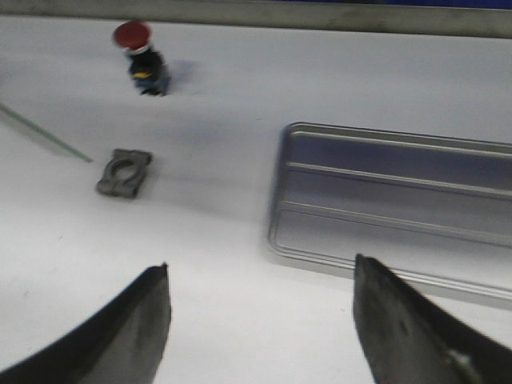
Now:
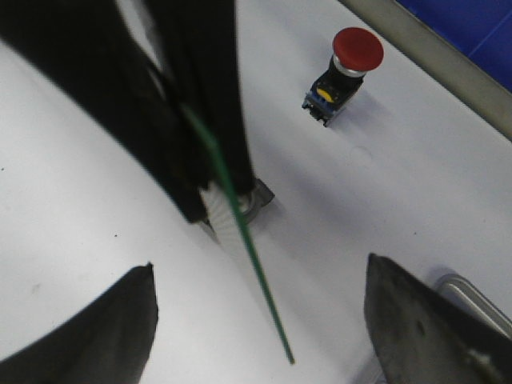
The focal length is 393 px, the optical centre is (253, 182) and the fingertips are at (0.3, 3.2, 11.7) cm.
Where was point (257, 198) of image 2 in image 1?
[138, 162]
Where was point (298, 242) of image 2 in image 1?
[184, 170]
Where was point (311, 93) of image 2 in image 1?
[136, 81]
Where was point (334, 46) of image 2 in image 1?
[117, 42]
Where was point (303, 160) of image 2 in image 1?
[158, 123]
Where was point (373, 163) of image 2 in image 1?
[208, 97]
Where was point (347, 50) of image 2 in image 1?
[125, 38]
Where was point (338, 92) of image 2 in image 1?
[147, 67]
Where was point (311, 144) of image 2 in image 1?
[159, 111]
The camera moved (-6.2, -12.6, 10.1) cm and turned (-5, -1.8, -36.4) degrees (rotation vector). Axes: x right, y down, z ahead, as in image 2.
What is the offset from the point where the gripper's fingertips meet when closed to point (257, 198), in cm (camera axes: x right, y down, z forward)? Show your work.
In image 1: (138, 162)
Lens distortion: small
With the camera's turn undone = (138, 162) rotated by (5, 1.8, 36.4) degrees = (194, 69)
Disparity in y = 69 - 198 = -129 px
Pixels from centre = 69 - 182 = -113 px
Depth = (focal length * move down - pixels from centre * move ahead) / disparity = (393 * (-12.6) - (-113) * 10.1) / (-129) = (-4951.8 - (-1141.3)) / (-129) = -3810.5 / (-129) = 29.5 cm
Right of the camera = (x - centre x) * depth / focal length = (257 - 253) * 29.5 / 393 = 0.3 cm
Down from the camera = (y - centre y) * depth / focal length = (198 - 182) * 29.5 / 393 = 1.2 cm
Offset = (right, down, depth) - fingertips = (0.3, 1.2, 29.5) - (0.3, 3.2, 11.7) = (0.0, -2.0, 17.8) cm
Between the fingers? no
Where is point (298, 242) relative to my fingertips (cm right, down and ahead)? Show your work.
In image 1: (184, 170)
Lens distortion: small
With the camera's turn undone = (184, 170) rotated by (5, 1.8, 36.4) degrees = (226, 103)
Disparity in y = 103 - 242 = -139 px
Pixels from centre = 103 - 182 = -79 px
Depth = (focal length * move down - pixels from centre * move ahead) / disparity = (393 * (-12.6) - (-79) * 10.1) / (-139) = (-4951.8 - (-797.9)) / (-139) = -4153.9 / (-139) = 29.9 cm
Right of the camera = (x - centre x) * depth / focal length = (298 - 253) * 29.9 / 393 = 3.4 cm
Down from the camera = (y - centre y) * depth / focal length = (242 - 182) * 29.9 / 393 = 4.6 cm
Offset = (right, down, depth) - fingertips = (3.4, 4.6, 29.9) - (0.3, 3.2, 11.7) = (3.1, 1.4, 18.2) cm
Between the fingers? no
